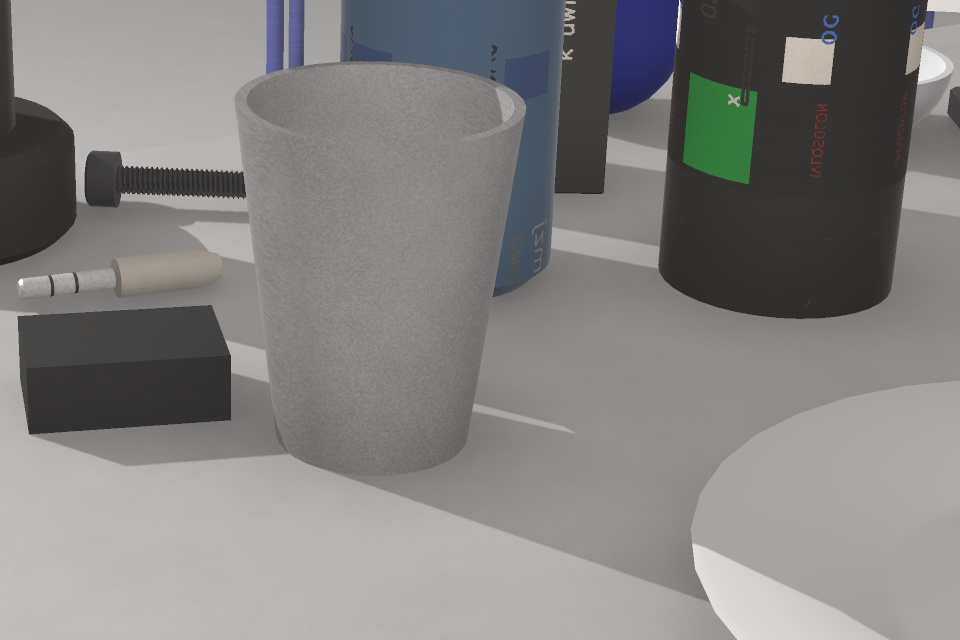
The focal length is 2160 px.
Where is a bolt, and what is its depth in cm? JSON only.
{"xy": [133, 181], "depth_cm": 73.4}
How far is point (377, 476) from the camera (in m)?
0.561
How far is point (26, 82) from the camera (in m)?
3.428
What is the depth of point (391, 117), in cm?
58.4
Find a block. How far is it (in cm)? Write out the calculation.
Location: (123, 369)
Edges: (20, 375), (230, 360)
Size in the image = sqrt((230 - 20)^2 + (375 - 360)^2) = 211 px
True size: about 5.5 cm
Depth = focal length * true size / size in the image = 2160 * 5.5 / 211 = 56.3 cm
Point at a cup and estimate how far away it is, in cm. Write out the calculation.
Location: (376, 252)
Edges: (380, 61), (380, 475)
Size in the image = 475 - 61 = 414 px
True size: about 11.1 cm
Depth = focal length * true size / size in the image = 2160 * 11.1 / 414 = 57.9 cm
